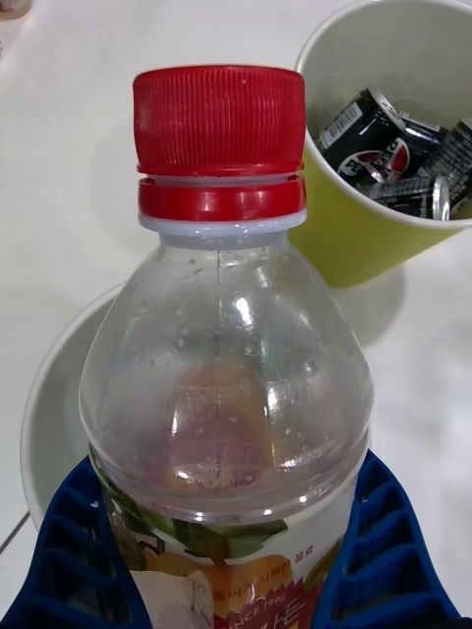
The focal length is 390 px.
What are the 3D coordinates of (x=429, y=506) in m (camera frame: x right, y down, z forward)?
(0.224, 0.219, 0.441)

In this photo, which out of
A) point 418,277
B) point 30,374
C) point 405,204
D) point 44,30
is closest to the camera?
point 405,204

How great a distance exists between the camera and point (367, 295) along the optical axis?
494 mm

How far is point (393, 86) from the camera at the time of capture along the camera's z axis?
14.95 inches

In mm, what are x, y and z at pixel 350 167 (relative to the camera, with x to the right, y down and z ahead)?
(110, -141, 364)

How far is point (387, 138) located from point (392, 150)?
3.4 centimetres

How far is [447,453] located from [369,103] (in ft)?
1.29

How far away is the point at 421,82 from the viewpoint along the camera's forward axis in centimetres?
36.9

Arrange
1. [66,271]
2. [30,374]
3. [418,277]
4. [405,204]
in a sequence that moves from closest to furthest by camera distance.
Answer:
[405,204] → [30,374] → [66,271] → [418,277]

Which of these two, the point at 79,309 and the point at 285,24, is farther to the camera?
the point at 285,24

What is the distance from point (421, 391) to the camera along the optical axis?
0.47 metres

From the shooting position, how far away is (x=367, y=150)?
351mm

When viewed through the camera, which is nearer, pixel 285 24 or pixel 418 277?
pixel 418 277

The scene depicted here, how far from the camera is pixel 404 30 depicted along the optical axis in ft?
1.10

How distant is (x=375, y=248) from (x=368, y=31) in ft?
0.61

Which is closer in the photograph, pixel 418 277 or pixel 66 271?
pixel 66 271

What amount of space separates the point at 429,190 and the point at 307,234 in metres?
0.12

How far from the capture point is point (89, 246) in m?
0.48

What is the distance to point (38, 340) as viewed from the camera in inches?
17.72

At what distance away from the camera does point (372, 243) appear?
0.33m

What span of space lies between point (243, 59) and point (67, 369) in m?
0.53

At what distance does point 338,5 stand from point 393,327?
1.698 ft

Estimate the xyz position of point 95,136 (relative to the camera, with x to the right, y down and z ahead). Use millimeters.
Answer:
(-186, -242, 515)
